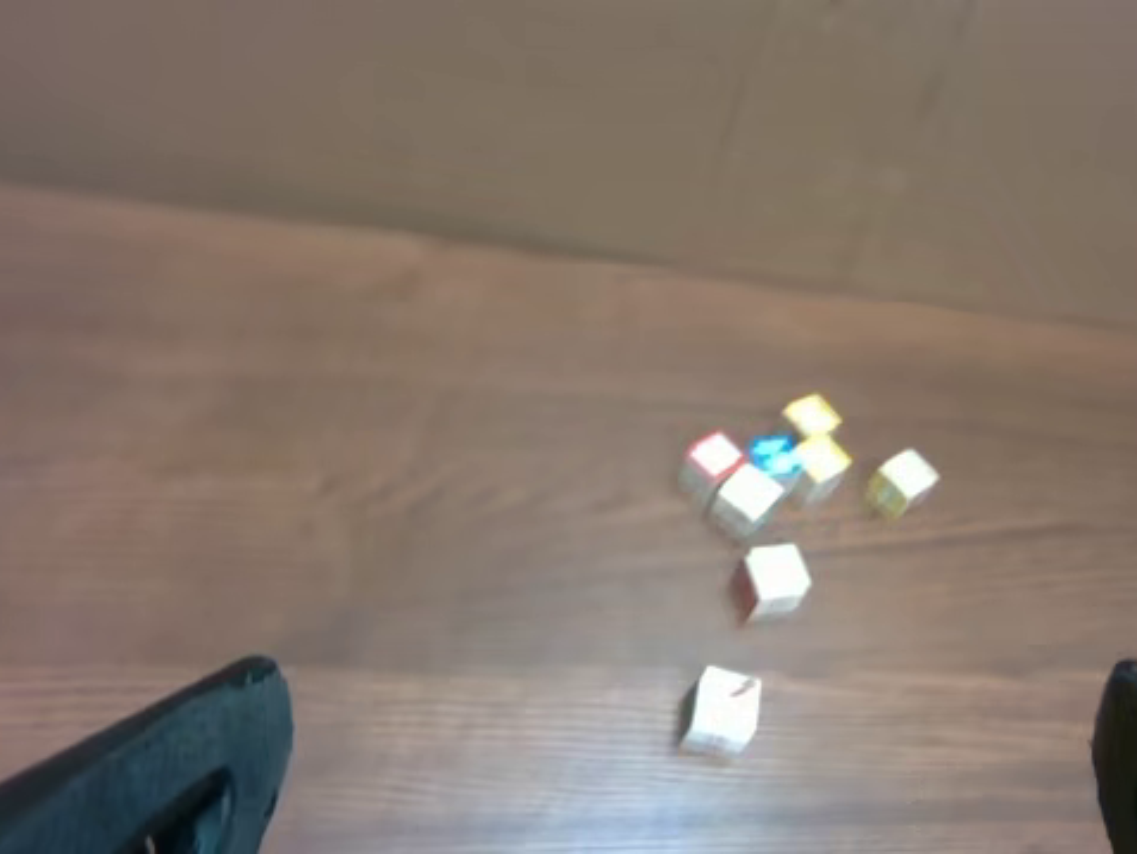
What's the minimum gripper opening that fits around the block @ x=729, y=691?
A) 3 centimeters
B) 1 centimeter
C) 2 centimeters
D) 7 centimeters
A) 3 centimeters
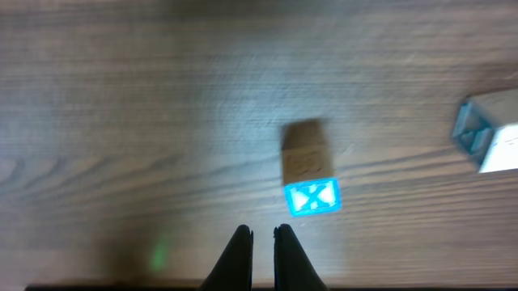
What's the minimum gripper opening that fits around the blue-topped block, in cm? No need to be exact.
3 centimeters.
